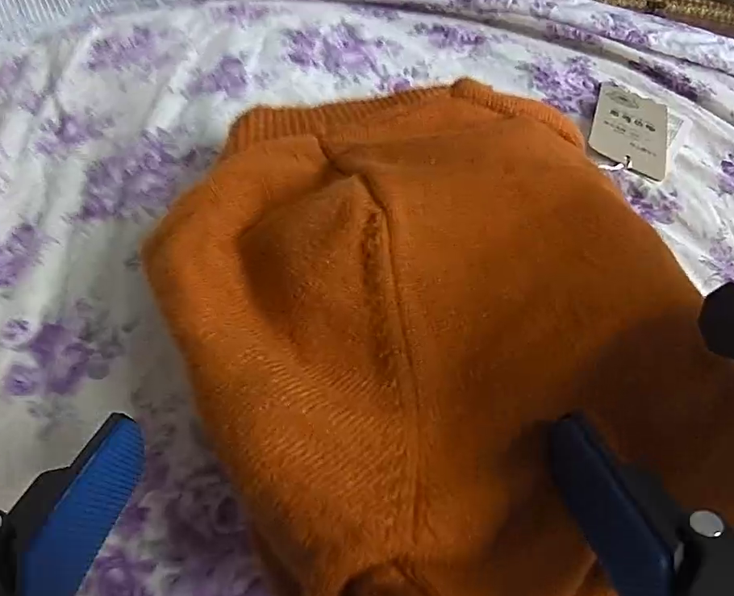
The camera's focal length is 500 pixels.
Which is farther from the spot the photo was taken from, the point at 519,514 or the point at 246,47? It's the point at 246,47.
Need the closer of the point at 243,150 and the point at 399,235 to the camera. The nearer one is the point at 399,235.
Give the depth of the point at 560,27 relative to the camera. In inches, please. Estimated at 11.7 in.
